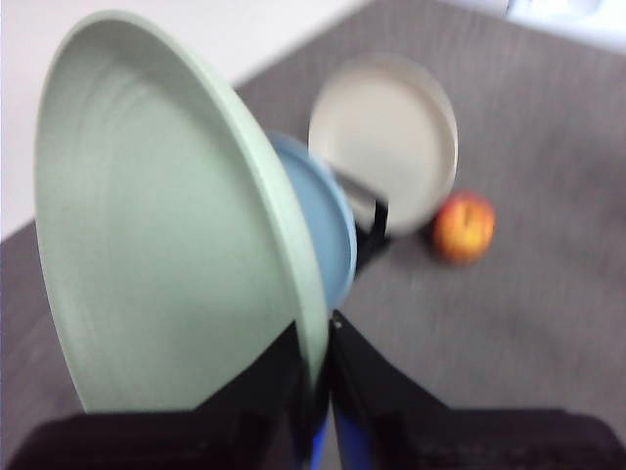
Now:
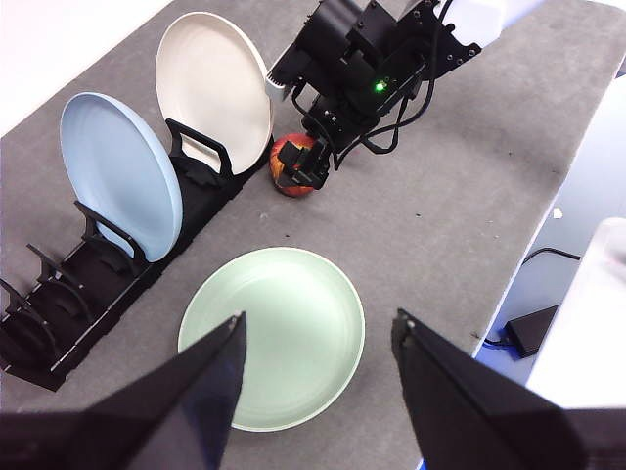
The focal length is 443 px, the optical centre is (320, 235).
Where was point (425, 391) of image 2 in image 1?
on the gripper
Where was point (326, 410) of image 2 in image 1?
out of view
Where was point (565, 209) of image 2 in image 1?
out of view
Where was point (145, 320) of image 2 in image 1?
hidden
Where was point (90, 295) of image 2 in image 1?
hidden
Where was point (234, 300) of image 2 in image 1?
hidden
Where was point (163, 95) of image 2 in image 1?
[315, 140]
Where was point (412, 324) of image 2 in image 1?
on the gripper
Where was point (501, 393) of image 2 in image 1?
on the gripper
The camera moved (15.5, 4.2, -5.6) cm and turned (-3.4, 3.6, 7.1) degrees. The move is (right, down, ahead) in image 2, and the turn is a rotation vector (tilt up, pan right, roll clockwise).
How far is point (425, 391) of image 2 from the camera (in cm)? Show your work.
In image 1: it moves with the camera, so can't triangulate
Depth ≈ 10.2 cm
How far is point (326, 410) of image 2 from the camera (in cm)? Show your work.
In image 1: out of view, so can't triangulate
Depth ≈ 44.8 cm
